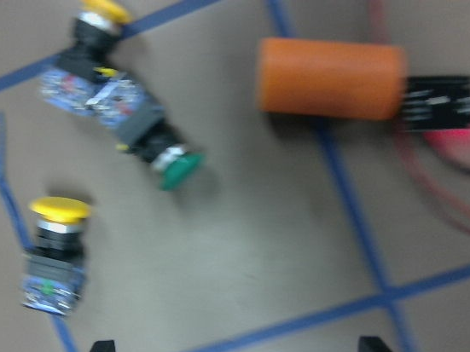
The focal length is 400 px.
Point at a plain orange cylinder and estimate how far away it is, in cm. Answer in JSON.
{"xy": [322, 78], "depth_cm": 23.7}
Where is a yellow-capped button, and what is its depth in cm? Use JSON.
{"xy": [65, 210], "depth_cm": 27.6}
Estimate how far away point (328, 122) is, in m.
0.282
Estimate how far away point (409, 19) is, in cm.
27.1
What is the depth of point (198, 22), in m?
0.283
